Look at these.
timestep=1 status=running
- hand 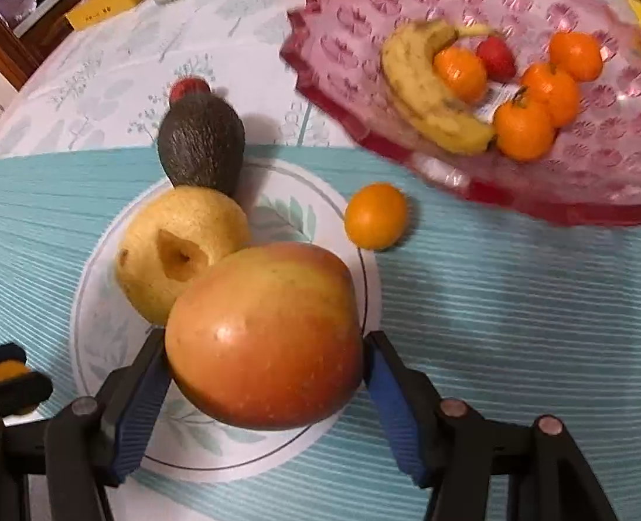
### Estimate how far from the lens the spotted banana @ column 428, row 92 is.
It's roughly 174 mm from the lens.

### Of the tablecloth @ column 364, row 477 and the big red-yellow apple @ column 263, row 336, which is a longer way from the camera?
That would be the tablecloth.

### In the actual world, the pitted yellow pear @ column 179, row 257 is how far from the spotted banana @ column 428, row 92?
It's about 155 mm.

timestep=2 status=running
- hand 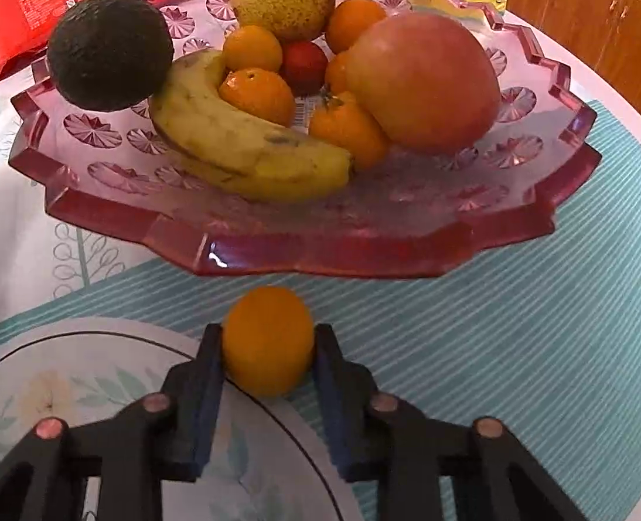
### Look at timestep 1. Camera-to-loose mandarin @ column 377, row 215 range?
Depth: 170 mm.

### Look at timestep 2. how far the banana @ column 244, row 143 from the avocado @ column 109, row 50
Just about 66 mm.

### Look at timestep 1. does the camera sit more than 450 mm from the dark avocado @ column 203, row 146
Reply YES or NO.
NO

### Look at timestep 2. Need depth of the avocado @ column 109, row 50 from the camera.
101 mm from the camera.

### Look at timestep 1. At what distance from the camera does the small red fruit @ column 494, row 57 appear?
Maybe 200 mm.

